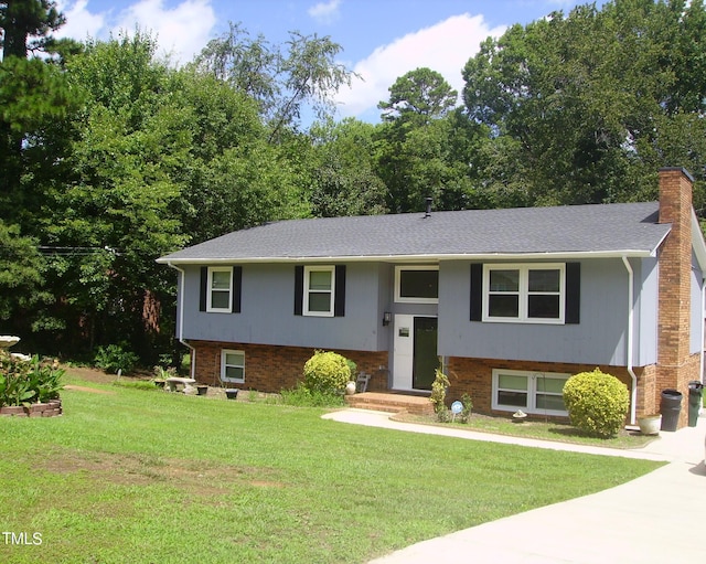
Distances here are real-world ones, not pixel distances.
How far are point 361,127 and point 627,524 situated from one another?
53777mm

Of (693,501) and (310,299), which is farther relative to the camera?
(310,299)

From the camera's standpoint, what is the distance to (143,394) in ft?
56.5

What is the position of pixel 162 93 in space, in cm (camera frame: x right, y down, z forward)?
(-732, -725, 2714)

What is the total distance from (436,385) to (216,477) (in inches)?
332

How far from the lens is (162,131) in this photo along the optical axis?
947 inches

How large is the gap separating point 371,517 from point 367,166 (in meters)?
36.0

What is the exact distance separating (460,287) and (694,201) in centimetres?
1842

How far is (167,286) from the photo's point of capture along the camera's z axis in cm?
2456

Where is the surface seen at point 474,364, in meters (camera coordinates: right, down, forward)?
(2.97, 2.01, 17.17)

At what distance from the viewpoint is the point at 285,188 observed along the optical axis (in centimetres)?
2814

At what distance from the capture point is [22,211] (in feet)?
71.9

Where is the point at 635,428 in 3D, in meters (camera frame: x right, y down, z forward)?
(6.09, 3.16, 15.20)

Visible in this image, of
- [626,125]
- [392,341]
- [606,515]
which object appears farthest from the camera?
[626,125]

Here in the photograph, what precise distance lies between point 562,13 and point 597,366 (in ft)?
104

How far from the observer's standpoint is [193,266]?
2136cm

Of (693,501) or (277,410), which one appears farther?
(277,410)

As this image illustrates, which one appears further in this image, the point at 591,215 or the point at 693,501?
the point at 591,215

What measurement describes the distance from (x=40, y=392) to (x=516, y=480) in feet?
24.4

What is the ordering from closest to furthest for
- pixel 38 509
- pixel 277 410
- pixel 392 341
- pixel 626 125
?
pixel 38 509 < pixel 277 410 < pixel 392 341 < pixel 626 125

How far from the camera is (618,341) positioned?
1502 centimetres

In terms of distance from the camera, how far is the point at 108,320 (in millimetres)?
24812

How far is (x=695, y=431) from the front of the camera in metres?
15.9
